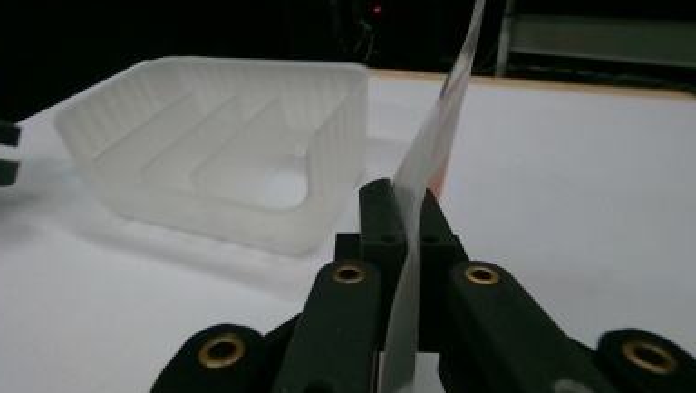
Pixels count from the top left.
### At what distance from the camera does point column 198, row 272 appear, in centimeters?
Approximately 29.0 centimeters

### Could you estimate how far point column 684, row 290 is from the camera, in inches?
Approximately 9.1 inches

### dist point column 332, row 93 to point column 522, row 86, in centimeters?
Approximately 25.0 centimeters

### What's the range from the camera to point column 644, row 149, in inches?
Approximately 13.3 inches

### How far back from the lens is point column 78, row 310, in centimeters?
Approximately 27.7 centimeters

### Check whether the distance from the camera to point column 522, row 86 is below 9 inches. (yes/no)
No

